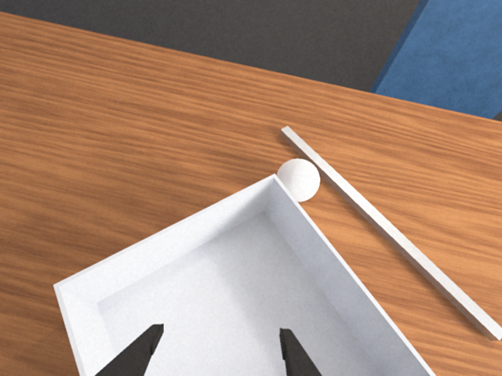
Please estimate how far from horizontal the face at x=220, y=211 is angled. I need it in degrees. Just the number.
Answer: 90
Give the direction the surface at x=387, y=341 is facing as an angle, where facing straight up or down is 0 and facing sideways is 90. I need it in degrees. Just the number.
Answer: 90
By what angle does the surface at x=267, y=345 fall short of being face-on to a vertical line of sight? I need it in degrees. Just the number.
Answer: 0
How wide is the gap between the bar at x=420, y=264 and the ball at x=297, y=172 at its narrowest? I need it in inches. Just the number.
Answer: 0.8
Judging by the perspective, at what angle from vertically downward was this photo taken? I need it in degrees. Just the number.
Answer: 32
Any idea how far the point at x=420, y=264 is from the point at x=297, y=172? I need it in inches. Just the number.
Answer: 5.5
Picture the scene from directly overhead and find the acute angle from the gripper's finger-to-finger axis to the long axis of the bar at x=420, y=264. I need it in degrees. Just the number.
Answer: 50
